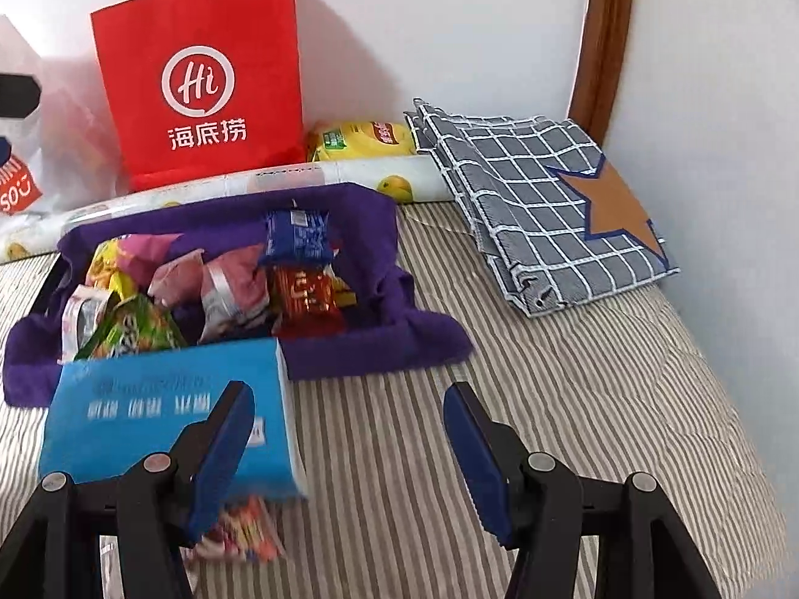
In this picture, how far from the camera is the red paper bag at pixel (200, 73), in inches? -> I'd estimate 13 inches.
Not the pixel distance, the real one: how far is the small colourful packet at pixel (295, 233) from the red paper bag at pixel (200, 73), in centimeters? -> Around 24 centimeters, point to point.
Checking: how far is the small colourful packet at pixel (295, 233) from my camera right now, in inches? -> Approximately 10 inches.
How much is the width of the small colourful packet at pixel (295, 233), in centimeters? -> Something like 4 centimeters.
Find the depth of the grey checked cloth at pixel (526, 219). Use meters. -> Its depth is about 0.35 meters.
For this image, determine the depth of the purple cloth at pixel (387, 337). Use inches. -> Close to 10 inches.
